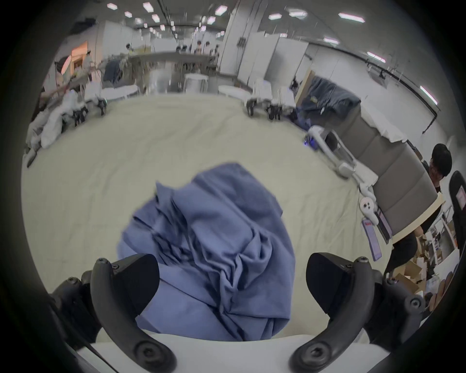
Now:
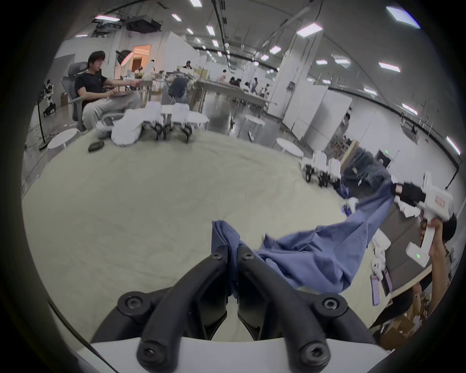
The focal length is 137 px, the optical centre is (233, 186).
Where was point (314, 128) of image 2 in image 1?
[271, 77]
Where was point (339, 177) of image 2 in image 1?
[294, 107]
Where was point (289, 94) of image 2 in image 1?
[240, 50]
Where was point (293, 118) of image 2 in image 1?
[248, 73]
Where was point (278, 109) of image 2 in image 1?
[231, 67]
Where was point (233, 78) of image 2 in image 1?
[179, 47]
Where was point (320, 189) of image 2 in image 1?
[270, 123]
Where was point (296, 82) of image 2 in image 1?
[246, 37]
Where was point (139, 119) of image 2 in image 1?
[57, 115]
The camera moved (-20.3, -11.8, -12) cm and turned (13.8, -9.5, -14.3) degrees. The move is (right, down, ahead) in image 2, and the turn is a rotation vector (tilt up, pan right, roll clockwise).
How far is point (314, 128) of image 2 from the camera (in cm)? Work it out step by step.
Same point in image 1: (271, 77)
Lens distortion: too large to triangulate
Depth by eye ≈ 313.5 cm
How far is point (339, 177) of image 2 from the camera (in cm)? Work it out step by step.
Same point in image 1: (294, 107)
Lens distortion: too large to triangulate
Depth by eye ≈ 77.0 cm
